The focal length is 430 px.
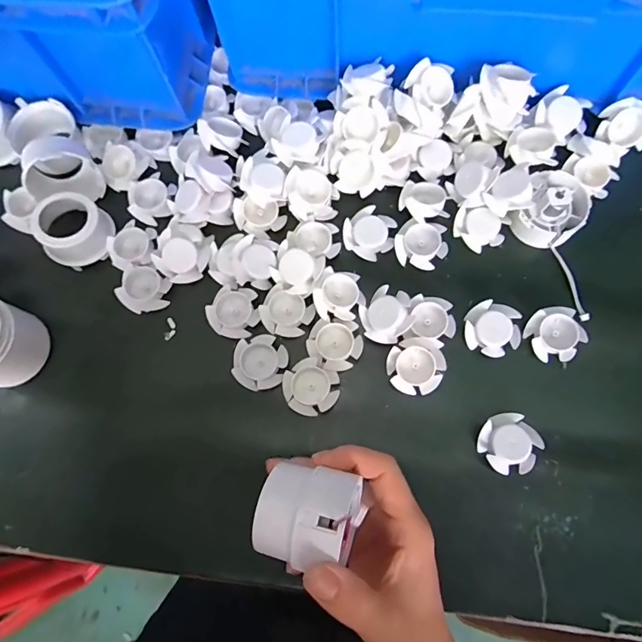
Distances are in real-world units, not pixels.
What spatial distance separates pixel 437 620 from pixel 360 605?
0.227 feet

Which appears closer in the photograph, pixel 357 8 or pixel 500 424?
pixel 500 424

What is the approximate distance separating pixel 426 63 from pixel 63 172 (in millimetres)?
307

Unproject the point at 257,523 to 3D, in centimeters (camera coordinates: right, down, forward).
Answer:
(-3.3, 10.5, 21.8)

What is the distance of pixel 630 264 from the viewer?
354 mm

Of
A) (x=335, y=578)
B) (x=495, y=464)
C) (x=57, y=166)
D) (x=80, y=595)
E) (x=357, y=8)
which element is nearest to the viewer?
(x=335, y=578)

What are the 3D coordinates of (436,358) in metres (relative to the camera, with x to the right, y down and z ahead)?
(0.084, 0.028, 0.307)

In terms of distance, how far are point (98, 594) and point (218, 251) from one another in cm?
98.4

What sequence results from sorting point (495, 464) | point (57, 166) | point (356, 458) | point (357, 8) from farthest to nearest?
point (57, 166), point (357, 8), point (495, 464), point (356, 458)

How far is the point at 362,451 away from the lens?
0.813 feet

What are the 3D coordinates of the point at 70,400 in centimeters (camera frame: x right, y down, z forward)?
(-18.8, 6.1, 32.8)

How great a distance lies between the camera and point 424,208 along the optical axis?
0.34m

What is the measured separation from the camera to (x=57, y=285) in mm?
351

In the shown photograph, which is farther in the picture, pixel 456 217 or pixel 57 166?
pixel 57 166

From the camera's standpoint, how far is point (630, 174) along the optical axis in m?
0.37

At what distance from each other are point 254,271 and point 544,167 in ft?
0.78

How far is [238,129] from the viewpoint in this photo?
0.36m

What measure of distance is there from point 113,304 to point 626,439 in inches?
15.60

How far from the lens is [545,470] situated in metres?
0.29

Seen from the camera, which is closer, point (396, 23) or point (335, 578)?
point (335, 578)

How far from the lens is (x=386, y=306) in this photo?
12.35 inches

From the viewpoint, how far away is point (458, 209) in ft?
1.12

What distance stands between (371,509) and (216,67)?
38.0 cm
